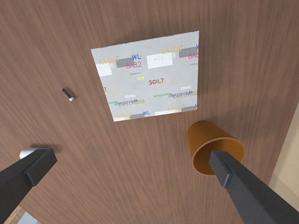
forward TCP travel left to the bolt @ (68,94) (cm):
15.3
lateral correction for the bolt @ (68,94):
left
